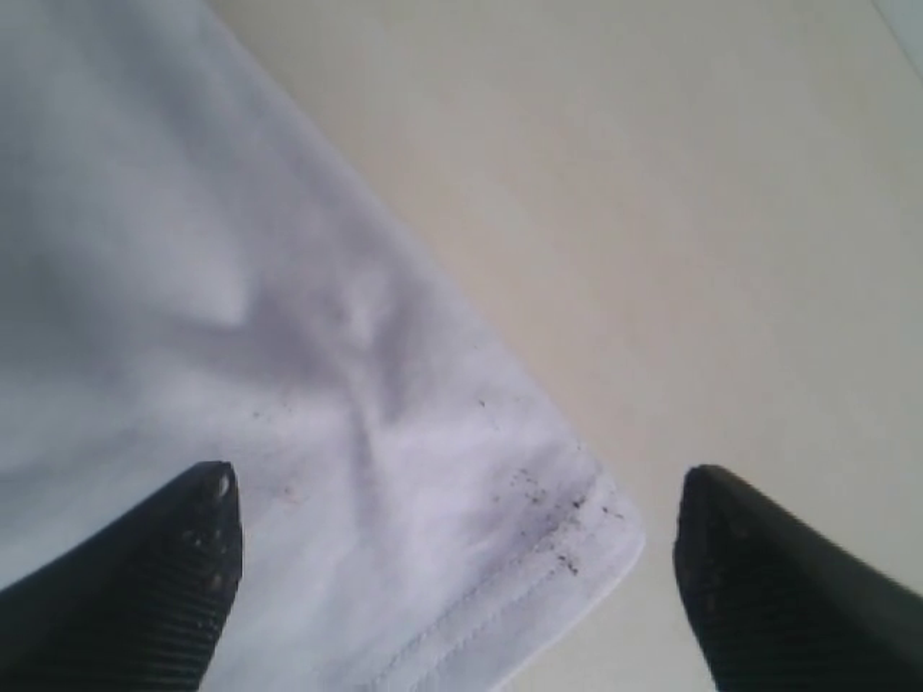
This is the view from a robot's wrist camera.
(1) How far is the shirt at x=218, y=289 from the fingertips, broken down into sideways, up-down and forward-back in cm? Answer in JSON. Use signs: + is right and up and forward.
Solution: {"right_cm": -5.0, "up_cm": 2.5, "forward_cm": 4.4}
